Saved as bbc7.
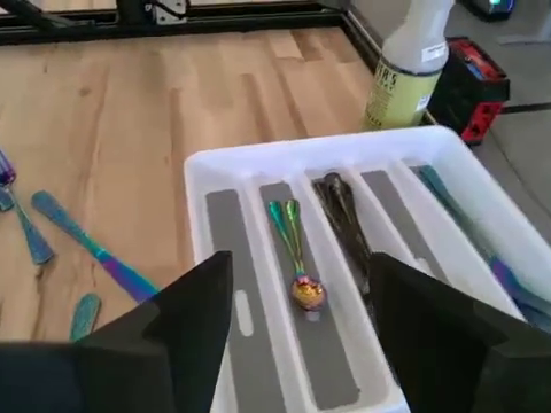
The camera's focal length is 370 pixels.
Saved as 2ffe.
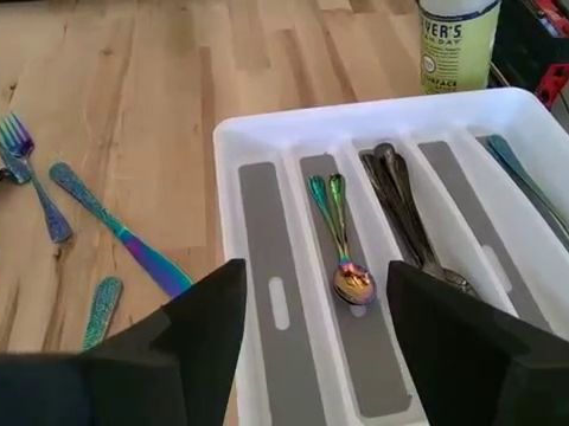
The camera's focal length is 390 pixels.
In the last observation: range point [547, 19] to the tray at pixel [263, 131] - 184 cm.
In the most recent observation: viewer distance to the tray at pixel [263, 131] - 36 cm.
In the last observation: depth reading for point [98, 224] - 34 cm.
